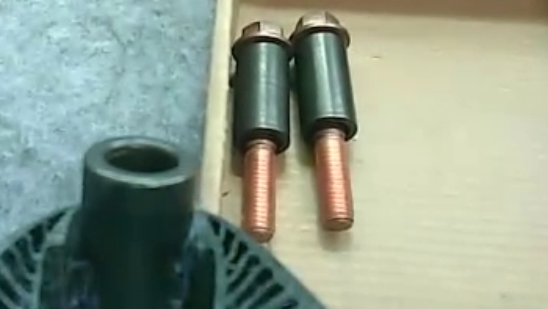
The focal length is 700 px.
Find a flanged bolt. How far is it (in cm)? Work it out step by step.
Location: (326, 99)
Opposite edges: (301, 124), (355, 119)
Apparent size = sqrt((355 - 301)**2 + (124 - 119)**2) = 54 px
Real size ~ 1.7 cm
Depth = focal length * real size / apparent size = 700 * 1.7 / 54 = 22.0 cm
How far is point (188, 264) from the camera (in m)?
0.12
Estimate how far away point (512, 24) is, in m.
0.26
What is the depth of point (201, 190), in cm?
16.4
